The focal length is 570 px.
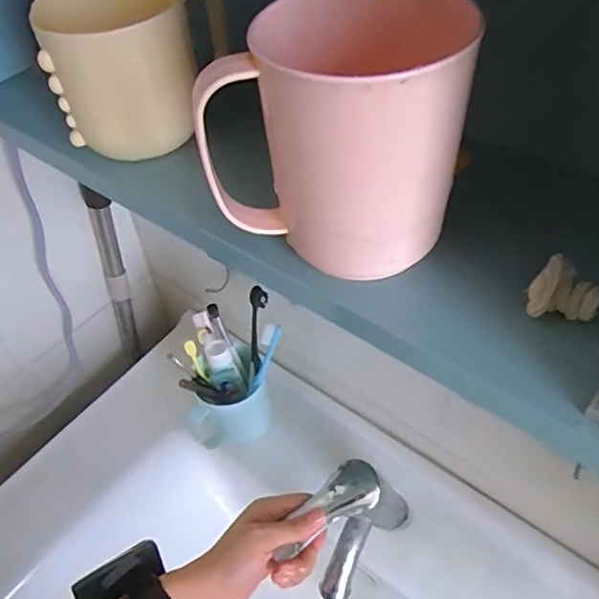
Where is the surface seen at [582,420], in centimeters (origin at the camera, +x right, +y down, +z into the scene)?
(9.8, 4.2, 20.2)

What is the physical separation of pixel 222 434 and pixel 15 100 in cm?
39.5

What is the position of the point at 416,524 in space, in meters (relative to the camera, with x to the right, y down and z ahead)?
(0.120, 0.231, 0.591)

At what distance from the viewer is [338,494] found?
0.481 metres

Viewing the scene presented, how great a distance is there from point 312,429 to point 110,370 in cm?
29.4

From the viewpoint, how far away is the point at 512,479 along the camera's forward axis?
566 mm

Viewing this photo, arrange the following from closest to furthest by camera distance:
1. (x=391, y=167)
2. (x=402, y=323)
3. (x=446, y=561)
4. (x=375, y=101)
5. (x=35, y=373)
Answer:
(x=375, y=101)
(x=391, y=167)
(x=402, y=323)
(x=446, y=561)
(x=35, y=373)

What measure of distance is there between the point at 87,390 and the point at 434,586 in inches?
18.66

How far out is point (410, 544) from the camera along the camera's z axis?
1.894 feet

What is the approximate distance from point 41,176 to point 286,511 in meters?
0.403

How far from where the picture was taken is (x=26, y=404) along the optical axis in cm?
70.8

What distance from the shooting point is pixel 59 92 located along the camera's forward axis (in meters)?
0.292

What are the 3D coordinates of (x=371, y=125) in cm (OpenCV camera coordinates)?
(2.4, -5.7, 18.7)

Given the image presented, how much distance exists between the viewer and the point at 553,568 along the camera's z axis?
551 millimetres

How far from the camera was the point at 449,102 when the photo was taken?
0.629ft

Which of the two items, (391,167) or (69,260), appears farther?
(69,260)

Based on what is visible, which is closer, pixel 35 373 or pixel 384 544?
pixel 384 544

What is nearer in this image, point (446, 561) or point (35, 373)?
point (446, 561)

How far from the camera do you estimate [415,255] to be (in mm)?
244

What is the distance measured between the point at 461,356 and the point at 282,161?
0.344 feet

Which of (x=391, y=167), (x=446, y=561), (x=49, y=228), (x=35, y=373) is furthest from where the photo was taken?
(x=35, y=373)

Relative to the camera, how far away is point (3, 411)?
689 millimetres

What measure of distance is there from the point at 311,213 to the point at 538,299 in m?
0.095
